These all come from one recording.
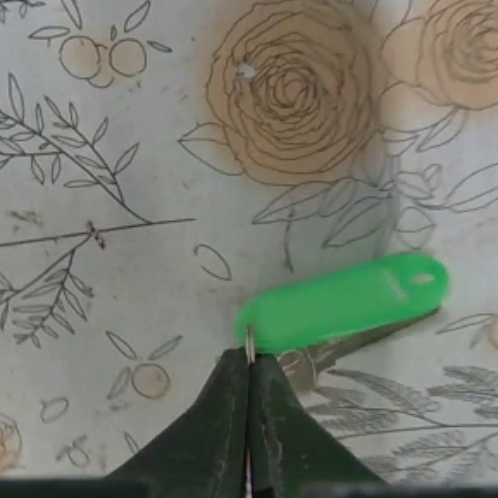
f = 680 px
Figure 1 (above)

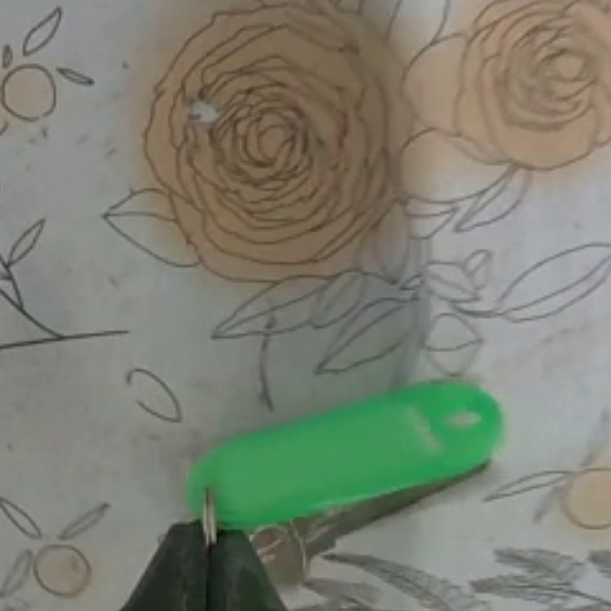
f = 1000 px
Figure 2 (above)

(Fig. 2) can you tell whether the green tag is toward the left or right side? right
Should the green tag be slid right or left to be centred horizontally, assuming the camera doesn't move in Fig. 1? left
